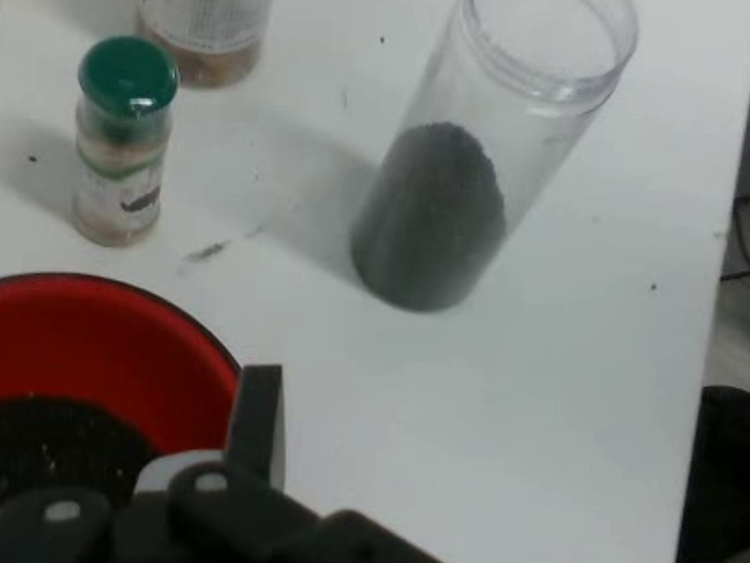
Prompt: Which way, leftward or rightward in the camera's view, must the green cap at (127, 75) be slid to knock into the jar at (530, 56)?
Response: Rightward

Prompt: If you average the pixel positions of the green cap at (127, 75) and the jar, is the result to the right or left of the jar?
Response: Left

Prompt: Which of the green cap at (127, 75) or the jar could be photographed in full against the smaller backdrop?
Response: The green cap

